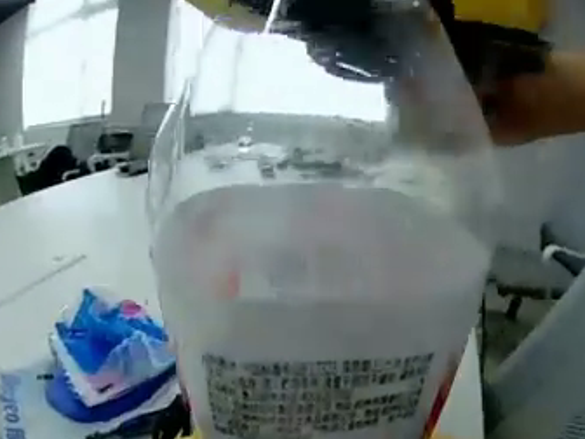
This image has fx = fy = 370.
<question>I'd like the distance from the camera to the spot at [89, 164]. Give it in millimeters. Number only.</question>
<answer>2283</answer>
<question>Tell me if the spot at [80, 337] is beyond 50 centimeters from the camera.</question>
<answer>no</answer>
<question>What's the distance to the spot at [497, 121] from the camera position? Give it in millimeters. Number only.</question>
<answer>185</answer>
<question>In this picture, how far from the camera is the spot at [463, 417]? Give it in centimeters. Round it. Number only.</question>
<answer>26</answer>
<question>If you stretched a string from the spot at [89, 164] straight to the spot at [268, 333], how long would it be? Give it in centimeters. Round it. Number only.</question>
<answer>267</answer>
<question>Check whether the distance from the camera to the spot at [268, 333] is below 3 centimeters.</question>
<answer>no</answer>
